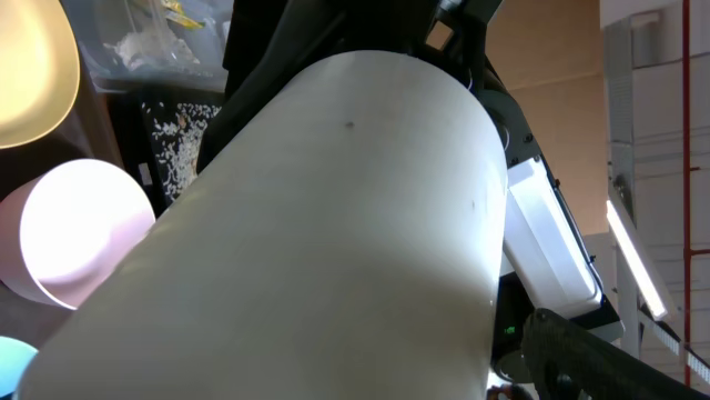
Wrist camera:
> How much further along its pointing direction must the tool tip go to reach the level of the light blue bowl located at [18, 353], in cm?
8.6cm
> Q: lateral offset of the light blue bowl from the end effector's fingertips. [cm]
20.9cm to the left
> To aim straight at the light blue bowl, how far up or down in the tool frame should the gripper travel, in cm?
11.0cm down
